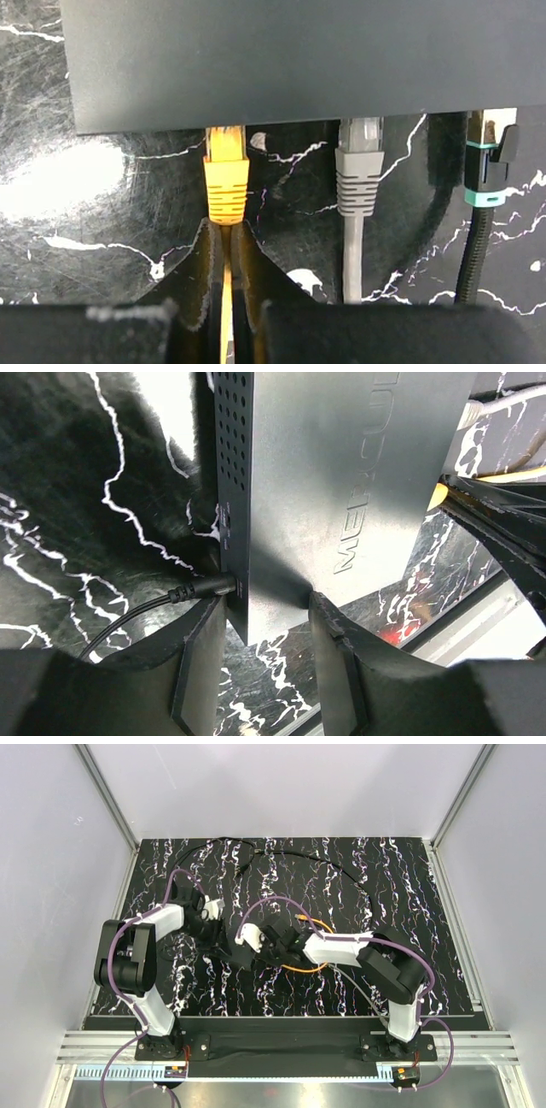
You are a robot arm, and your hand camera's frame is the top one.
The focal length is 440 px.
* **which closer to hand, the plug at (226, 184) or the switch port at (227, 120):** plug
